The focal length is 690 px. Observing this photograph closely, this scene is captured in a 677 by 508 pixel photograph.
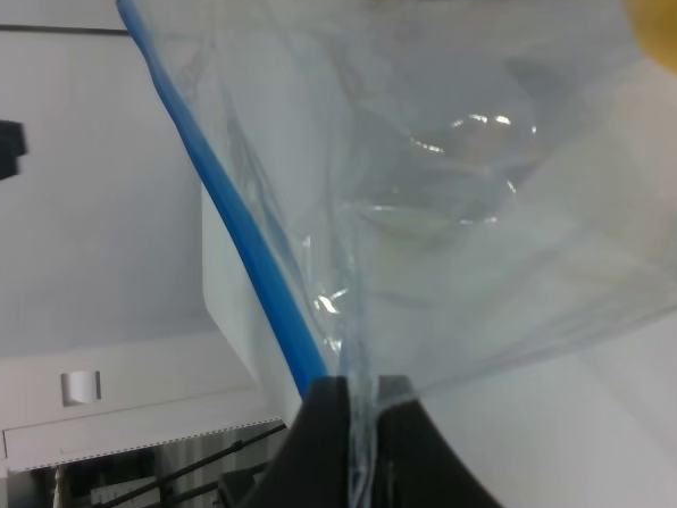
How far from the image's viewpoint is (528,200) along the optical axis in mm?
306

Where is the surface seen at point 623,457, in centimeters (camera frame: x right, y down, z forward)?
(10.7, 7.7, 26.4)

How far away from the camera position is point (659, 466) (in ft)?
0.821

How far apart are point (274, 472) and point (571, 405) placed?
0.224m

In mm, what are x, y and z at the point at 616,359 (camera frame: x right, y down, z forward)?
(105, 40, 265)

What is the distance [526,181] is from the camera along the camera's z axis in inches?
12.08

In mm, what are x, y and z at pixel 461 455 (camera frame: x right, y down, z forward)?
(16, 26, 91)

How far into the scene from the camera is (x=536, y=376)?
29.8cm

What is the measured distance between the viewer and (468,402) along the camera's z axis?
328 millimetres

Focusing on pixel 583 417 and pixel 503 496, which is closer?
pixel 503 496

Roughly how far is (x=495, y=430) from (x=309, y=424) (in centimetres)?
24.0

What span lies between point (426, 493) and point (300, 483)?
0.62 inches

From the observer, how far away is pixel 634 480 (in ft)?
0.853

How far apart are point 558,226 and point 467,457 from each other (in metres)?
0.221

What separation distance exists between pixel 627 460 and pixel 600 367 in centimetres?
3.5

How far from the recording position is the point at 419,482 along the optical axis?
0.088m

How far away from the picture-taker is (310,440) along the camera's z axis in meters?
0.092

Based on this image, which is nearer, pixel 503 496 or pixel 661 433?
pixel 503 496

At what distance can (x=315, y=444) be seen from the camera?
91 millimetres

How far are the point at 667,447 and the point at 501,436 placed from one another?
0.082 meters
